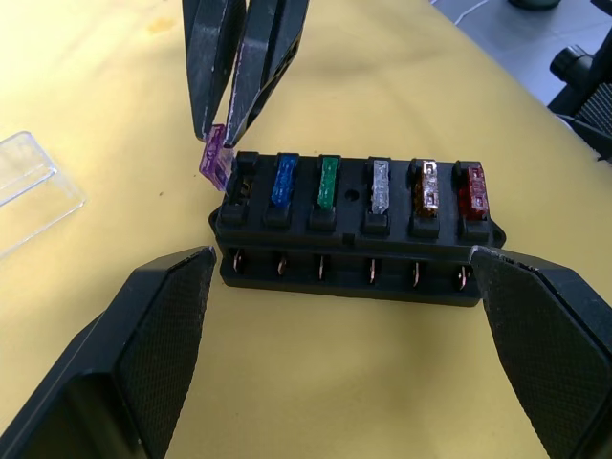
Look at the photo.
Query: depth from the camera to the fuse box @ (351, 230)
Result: About 12.1 centimeters.
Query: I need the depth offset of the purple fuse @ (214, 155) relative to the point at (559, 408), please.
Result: About 5.1 centimeters.
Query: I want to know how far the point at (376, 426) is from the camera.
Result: About 11.2 centimeters.
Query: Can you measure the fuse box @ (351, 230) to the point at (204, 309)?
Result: About 5.2 centimeters.
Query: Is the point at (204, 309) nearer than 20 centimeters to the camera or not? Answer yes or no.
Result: Yes.
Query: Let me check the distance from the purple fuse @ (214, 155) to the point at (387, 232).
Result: About 5.9 centimeters.
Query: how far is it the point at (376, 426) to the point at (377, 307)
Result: About 3.9 centimeters.
